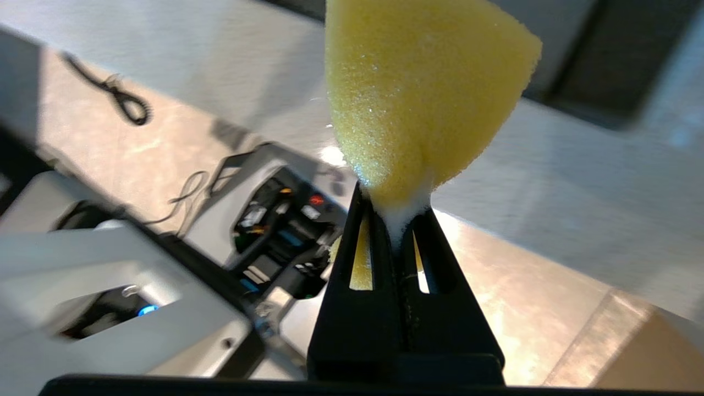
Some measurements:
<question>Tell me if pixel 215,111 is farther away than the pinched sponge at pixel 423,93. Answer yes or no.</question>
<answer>Yes.</answer>
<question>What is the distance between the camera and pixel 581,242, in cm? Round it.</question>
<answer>25 centimetres.</answer>
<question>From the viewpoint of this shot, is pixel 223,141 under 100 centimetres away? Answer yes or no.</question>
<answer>No.</answer>
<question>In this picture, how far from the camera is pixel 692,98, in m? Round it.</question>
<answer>0.21 metres.</answer>
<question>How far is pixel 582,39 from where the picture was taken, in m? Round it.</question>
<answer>0.37 metres.</answer>
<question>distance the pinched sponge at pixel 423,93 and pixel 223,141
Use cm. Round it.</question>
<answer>143 centimetres.</answer>
